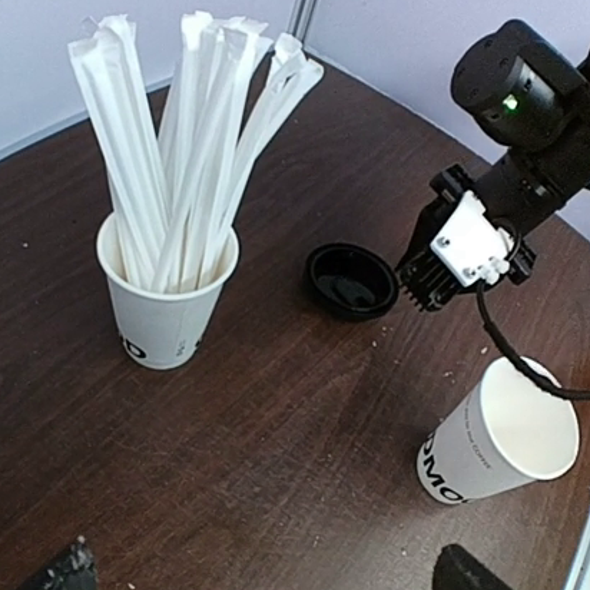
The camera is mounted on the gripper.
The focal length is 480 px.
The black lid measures nine centimetres across.
